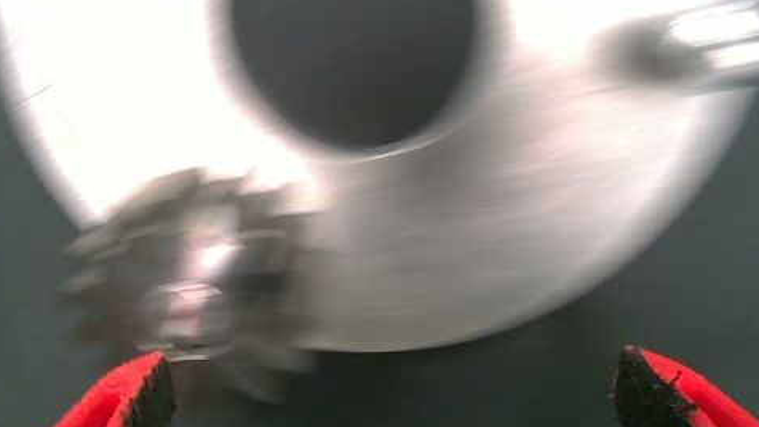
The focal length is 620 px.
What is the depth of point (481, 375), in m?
0.137
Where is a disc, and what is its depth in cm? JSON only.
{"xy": [459, 229], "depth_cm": 12.1}
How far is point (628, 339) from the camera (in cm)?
13.2
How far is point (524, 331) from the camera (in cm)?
13.2
